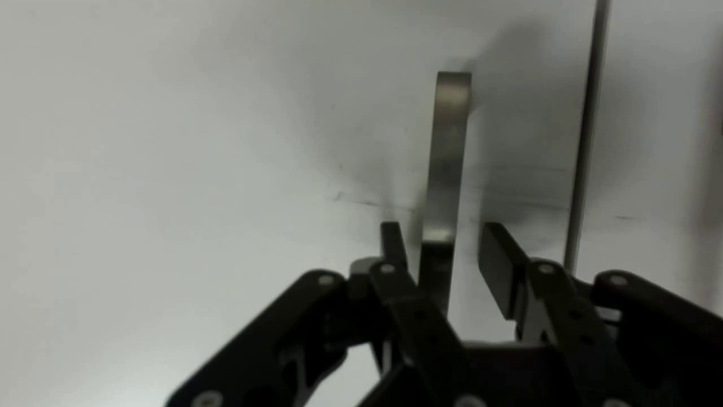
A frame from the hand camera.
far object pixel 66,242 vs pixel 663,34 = pixel 66,242
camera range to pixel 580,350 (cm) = 8.5
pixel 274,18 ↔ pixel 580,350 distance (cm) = 16.6
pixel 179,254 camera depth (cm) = 19.4
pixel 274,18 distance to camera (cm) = 17.8
